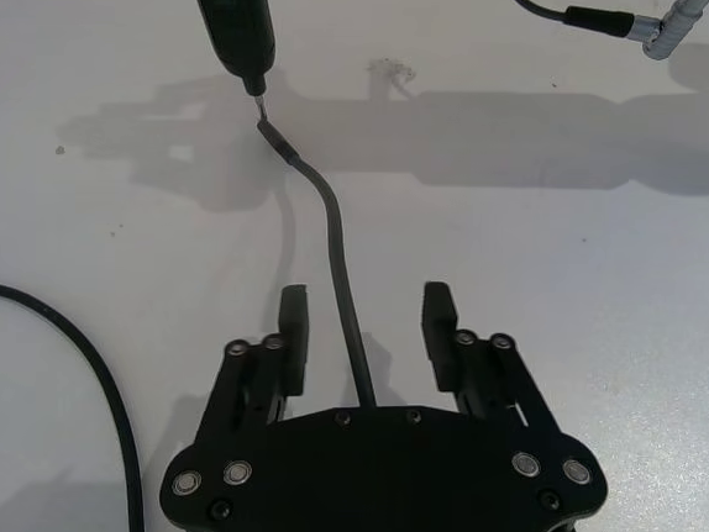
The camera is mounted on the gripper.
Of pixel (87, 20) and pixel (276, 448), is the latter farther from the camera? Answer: No.
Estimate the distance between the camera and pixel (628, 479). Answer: Close to 180 millimetres.
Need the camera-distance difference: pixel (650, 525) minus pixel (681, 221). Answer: Roughly -86 millimetres.
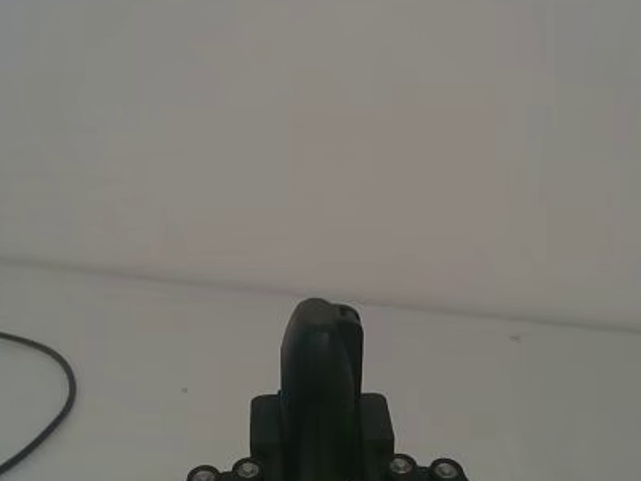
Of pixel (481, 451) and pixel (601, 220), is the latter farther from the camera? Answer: Yes.
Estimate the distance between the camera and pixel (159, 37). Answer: Close to 486 millimetres.
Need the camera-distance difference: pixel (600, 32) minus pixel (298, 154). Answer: Roughly -80 millimetres.
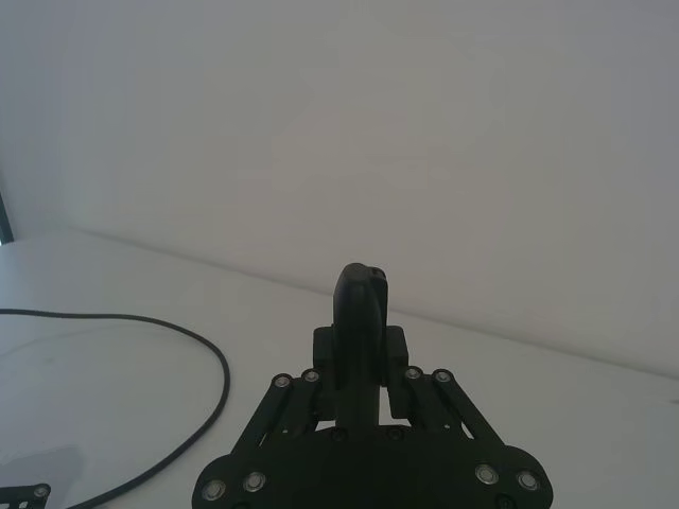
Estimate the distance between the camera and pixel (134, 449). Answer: Close to 246 millimetres.
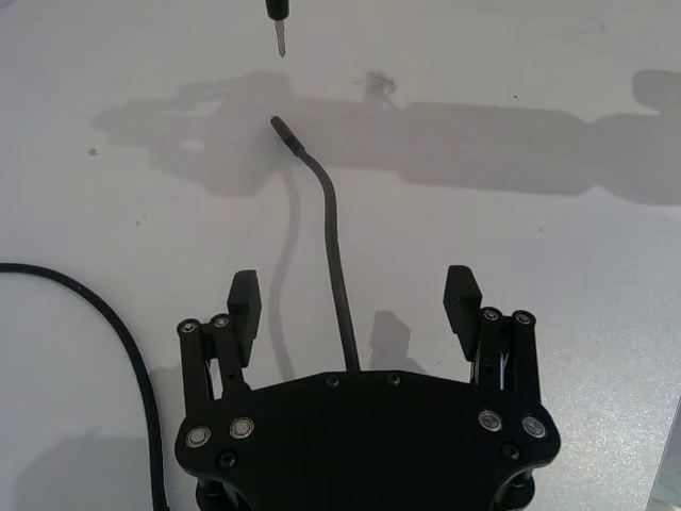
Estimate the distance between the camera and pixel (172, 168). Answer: Close to 239 millimetres.
